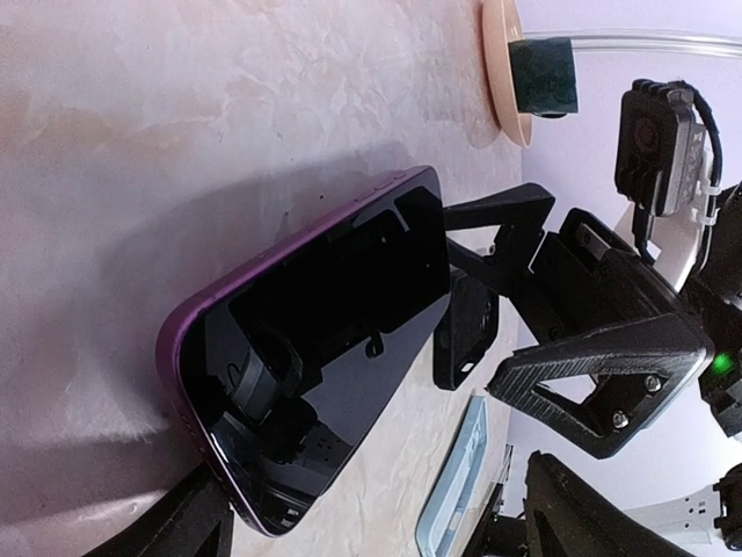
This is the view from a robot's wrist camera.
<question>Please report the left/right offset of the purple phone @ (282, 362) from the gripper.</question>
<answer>0.9 inches to the left</answer>
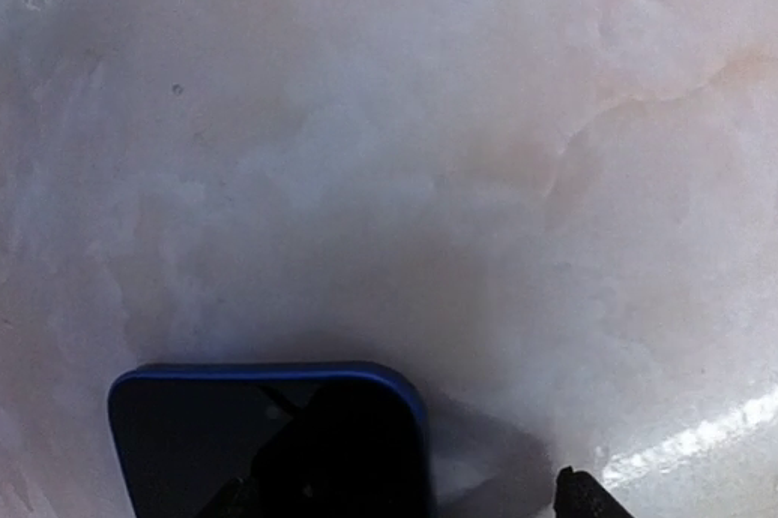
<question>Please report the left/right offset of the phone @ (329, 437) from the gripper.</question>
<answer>0.6 inches to the left</answer>
